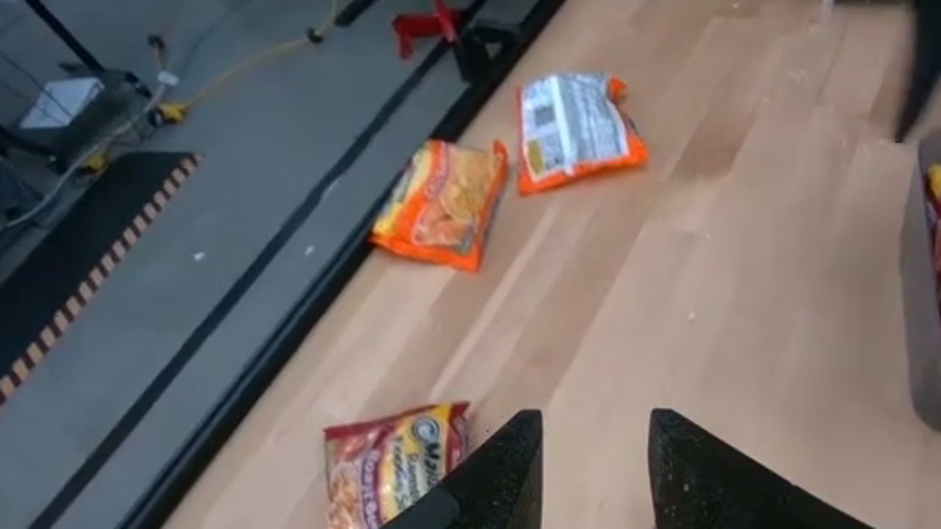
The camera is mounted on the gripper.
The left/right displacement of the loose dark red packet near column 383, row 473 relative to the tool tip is 113 mm left.
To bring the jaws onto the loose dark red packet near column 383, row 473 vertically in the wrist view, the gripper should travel 168 mm down.
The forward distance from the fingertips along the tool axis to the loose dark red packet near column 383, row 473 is 238 mm.
